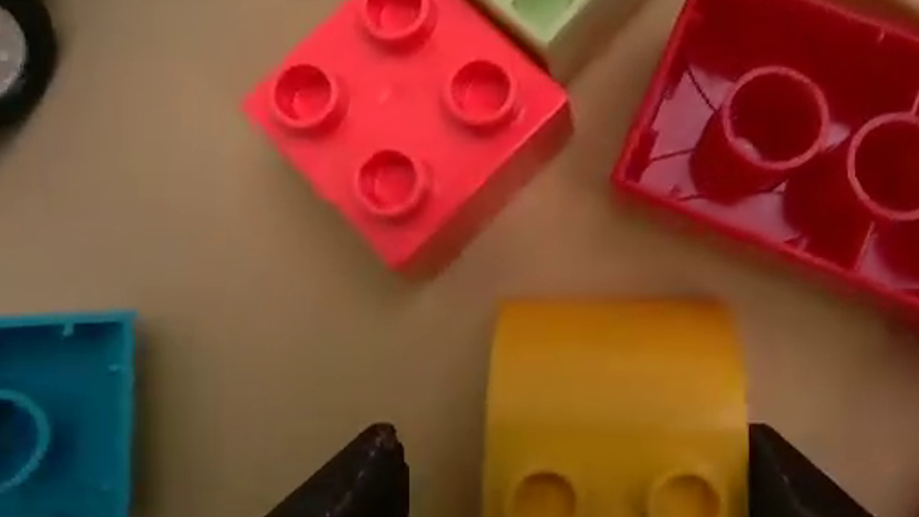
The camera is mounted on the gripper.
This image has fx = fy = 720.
Query: What's the actual width across the red square brick at (404, 110)?
Options: 3 centimetres | 6 centimetres | 2 centimetres
Result: 3 centimetres
Query: How far does the camera sit from the teal brick at (46, 446)?
Options: 5 centimetres | 9 centimetres | 17 centimetres
Result: 9 centimetres
